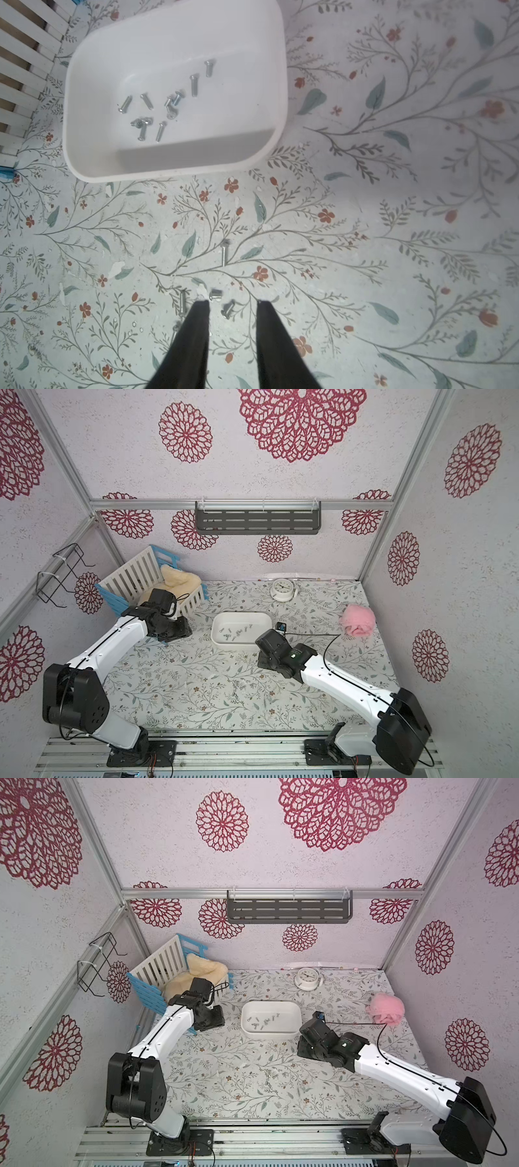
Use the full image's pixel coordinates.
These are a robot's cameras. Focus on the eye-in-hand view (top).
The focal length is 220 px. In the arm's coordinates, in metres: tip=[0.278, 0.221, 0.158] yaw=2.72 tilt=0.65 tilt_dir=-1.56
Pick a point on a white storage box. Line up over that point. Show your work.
White storage box: pixel (192, 152)
Going straight down, the gripper lands at: (274, 258)
Offset right in the image: about -0.096 m
Offset up in the image: about 0.115 m
Image right, in the arm's axes = (cos(yaw), sin(yaw)) = (cos(2.72), sin(2.72)) = (-0.912, 0.409)
Image up, in the arm's axes = (-sin(yaw), cos(yaw)) = (-0.409, -0.912)
Move = offset right * image right + offset up * image up = -0.096 * (-0.912, 0.409) + 0.115 * (-0.409, -0.912) = (0.041, -0.144) m
Goal = tip + move = (0.278, 0.221) + (0.041, -0.144) = (0.319, 0.077) m
Length of the move = sqrt(0.041^2 + (-0.144)^2) = 0.150 m
Lined up already (within 0.02 m)? 0.150 >= 0.02, so no
